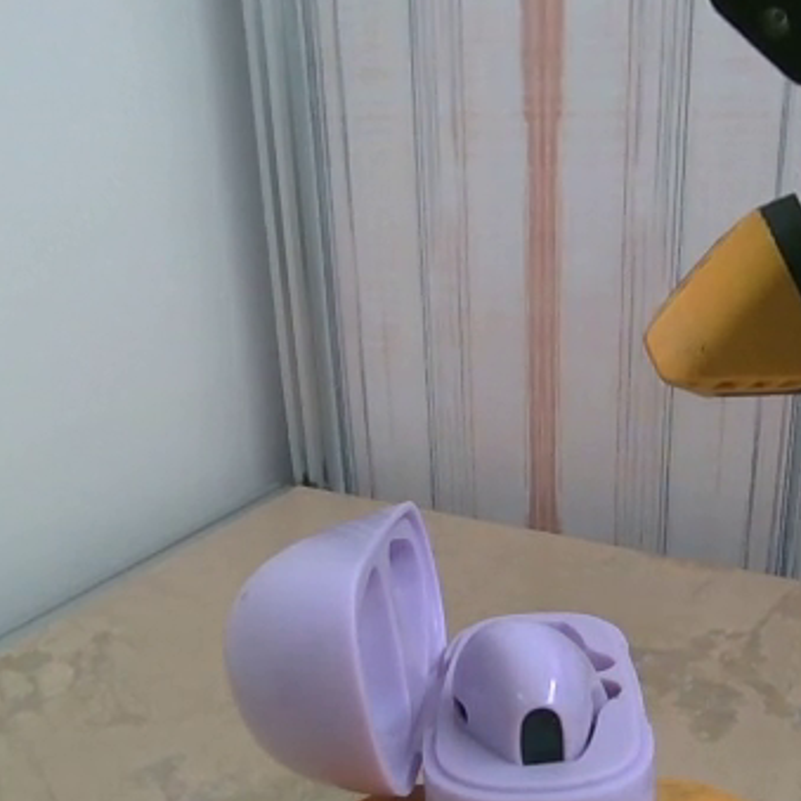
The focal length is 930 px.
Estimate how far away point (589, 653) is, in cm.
9.1
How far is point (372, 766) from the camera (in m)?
0.076
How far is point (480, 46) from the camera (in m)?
0.748
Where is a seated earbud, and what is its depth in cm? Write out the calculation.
Location: (525, 688)
Edges: (498, 753), (548, 626)
Apparent size = sqrt((548 - 498)**2 + (753 - 626)**2) = 136 px
Physical size ~ 1.2 cm
Depth = focal length * physical size / apparent size = 930 * 1.2 / 136 = 8.2 cm
